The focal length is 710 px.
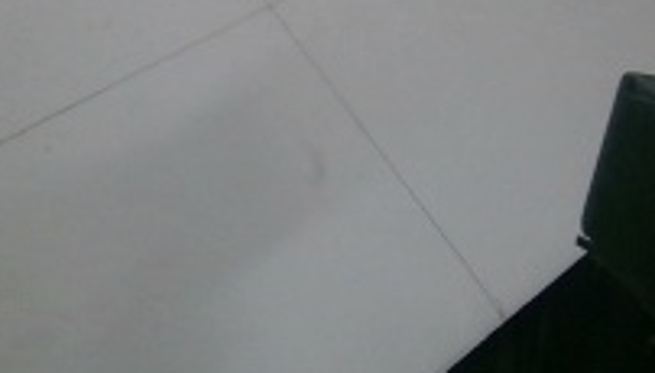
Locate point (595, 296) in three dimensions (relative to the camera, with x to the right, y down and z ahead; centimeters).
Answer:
(7.1, 3.0, 20.9)

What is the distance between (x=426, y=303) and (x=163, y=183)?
0.07 meters

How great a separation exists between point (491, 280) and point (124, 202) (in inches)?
3.91

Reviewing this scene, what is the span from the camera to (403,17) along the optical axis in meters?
0.22

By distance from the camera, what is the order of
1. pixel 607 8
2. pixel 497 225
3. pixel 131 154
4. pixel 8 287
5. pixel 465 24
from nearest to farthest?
pixel 8 287
pixel 131 154
pixel 497 225
pixel 465 24
pixel 607 8

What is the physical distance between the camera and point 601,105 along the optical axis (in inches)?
9.29

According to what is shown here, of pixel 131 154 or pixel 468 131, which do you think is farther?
pixel 468 131

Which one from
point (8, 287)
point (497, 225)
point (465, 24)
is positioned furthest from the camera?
point (465, 24)

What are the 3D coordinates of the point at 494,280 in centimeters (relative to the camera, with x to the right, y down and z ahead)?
(4.3, 2.5, 19.9)

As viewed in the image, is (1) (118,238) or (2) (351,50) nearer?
(1) (118,238)

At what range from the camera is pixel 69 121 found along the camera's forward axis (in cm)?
17.1

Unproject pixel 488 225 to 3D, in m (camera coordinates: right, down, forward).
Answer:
(0.043, 0.010, 0.205)

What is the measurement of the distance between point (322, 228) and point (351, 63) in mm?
52

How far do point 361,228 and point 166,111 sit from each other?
6.0 centimetres

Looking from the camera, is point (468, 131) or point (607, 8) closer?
point (468, 131)

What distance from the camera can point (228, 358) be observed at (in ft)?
0.54

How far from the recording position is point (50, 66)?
0.17 m

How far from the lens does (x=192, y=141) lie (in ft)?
0.59

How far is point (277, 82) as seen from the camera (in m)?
0.20

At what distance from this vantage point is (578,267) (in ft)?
0.69

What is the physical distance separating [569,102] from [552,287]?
60mm

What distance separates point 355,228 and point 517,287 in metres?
0.05

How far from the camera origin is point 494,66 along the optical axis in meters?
0.23
